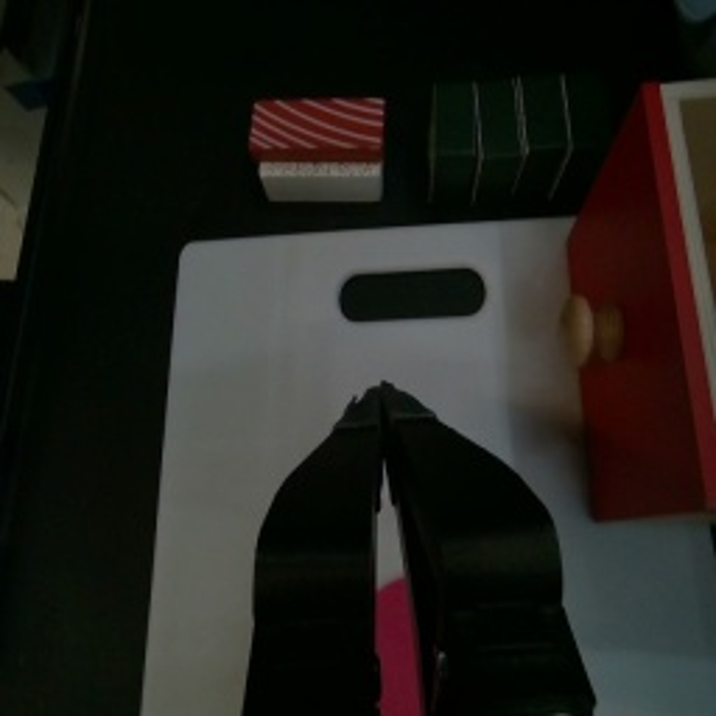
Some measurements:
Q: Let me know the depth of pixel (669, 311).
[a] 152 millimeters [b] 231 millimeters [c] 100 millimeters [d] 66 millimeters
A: [a] 152 millimeters
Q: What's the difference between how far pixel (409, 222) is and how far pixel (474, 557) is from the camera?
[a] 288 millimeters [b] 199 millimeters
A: [b] 199 millimeters
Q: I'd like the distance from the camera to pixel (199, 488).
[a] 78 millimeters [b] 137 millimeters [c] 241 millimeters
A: [c] 241 millimeters
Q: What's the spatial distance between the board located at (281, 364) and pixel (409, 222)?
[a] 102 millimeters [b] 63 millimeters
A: [a] 102 millimeters
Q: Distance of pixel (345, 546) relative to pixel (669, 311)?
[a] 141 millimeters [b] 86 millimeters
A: [a] 141 millimeters
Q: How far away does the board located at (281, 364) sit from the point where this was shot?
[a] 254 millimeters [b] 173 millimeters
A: [a] 254 millimeters
